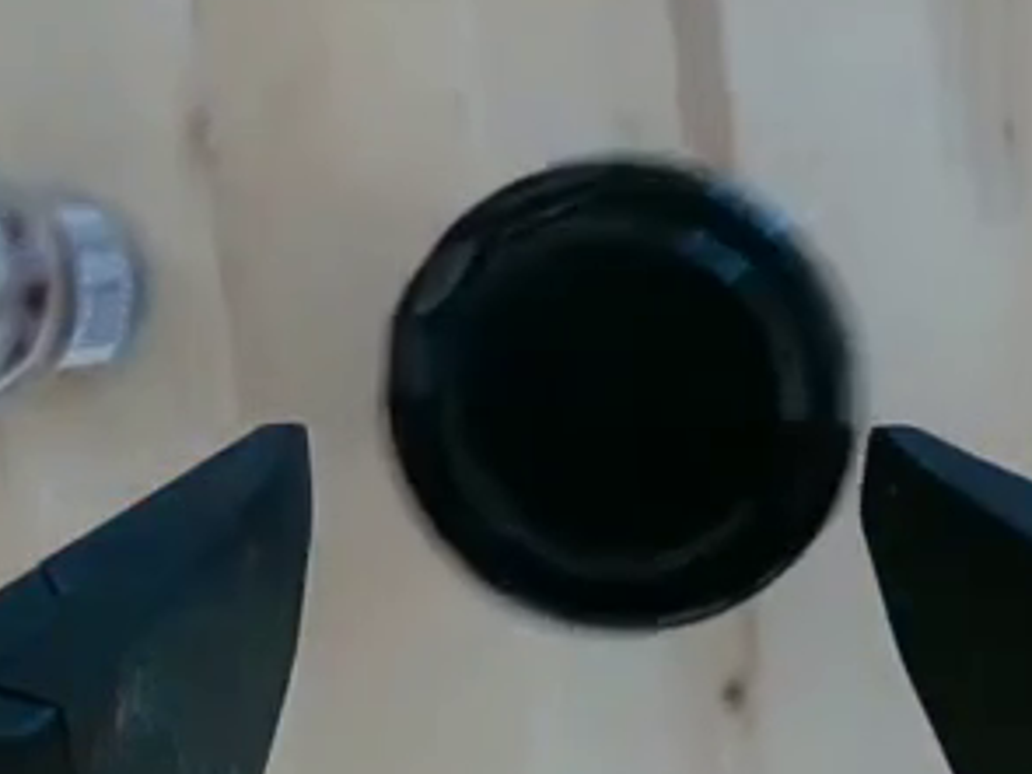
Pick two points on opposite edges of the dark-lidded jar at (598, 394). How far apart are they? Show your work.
True size ~ 4.4 cm
Edge pixels: (386, 394), (851, 394)
Size in the image = 851 - 386 = 465 px
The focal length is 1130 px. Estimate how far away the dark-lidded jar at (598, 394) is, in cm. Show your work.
Depth = focal length * true size / size in the image = 1130 * 4.4 / 465 = 10.7 cm
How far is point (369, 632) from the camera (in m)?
0.211
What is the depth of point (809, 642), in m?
0.202
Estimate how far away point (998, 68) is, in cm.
19.8
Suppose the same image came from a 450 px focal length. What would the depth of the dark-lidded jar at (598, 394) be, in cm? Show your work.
Depth = focal length * true size / size in the image = 450 * 4.4 / 465 = 4.3 cm
